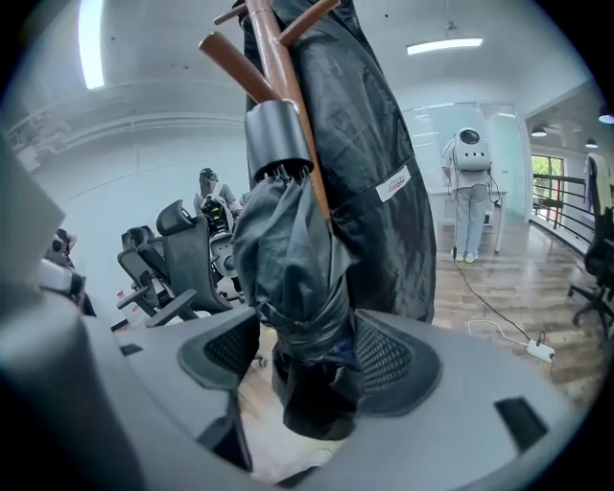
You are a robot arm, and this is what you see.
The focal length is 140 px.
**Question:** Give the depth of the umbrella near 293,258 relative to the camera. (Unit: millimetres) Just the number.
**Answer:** 62

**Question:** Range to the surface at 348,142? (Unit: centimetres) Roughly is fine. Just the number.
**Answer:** 11

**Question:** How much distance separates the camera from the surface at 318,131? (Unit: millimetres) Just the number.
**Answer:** 110

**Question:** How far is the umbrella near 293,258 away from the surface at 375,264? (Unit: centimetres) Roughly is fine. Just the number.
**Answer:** 11

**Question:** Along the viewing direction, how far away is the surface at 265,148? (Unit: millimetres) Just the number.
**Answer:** 67

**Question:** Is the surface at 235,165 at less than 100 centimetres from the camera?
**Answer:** No.

